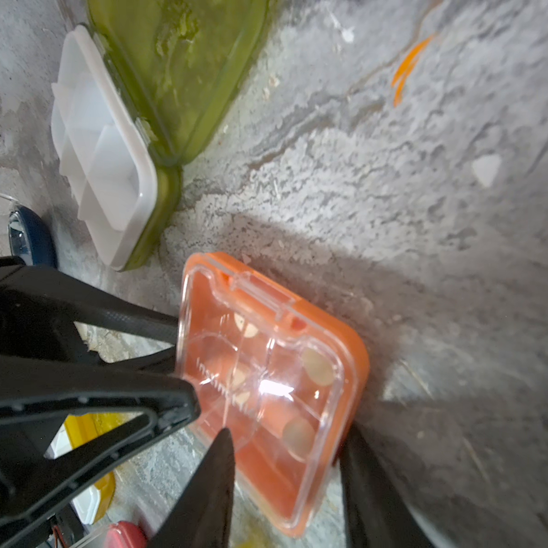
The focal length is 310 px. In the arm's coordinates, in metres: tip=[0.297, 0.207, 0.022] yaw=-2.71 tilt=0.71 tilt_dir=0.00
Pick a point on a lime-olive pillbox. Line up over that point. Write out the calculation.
Lime-olive pillbox: pixel (173, 71)
Spot straight below the gripper: (293, 444)
Offset right in the image ≈ -0.067 m
Offset up in the image ≈ 0.117 m
Image right, in the arm's axes = (cos(yaw), sin(yaw)) = (cos(-2.71), sin(-2.71)) = (-0.908, -0.418)
Image up, in the arm's axes = (-sin(yaw), cos(yaw)) = (0.418, -0.908)
Move = offset right * image right + offset up * image up = -0.067 * (-0.908, -0.418) + 0.117 * (0.418, -0.908) = (0.110, -0.078) m
Goal = tip + move = (0.297, 0.207) + (0.110, -0.078) = (0.407, 0.129) m
Distance to move = sqrt(0.110^2 + (-0.078)^2) = 0.135 m
Lined up to begin with (within 0.02 m)? 0.135 >= 0.02, so no
